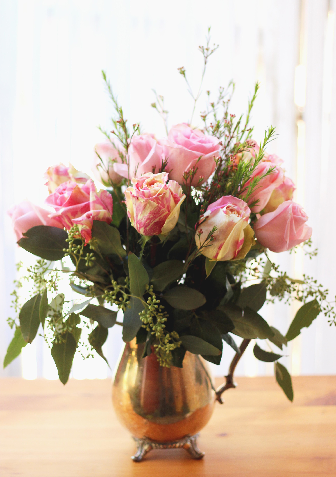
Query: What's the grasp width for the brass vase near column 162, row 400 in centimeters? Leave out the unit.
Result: 10.9
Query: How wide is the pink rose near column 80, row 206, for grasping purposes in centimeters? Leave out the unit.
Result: 6.5
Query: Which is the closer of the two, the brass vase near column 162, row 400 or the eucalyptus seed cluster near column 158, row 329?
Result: eucalyptus seed cluster
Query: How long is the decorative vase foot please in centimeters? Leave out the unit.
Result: 7.5
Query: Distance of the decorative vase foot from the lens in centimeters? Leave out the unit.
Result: 65.0
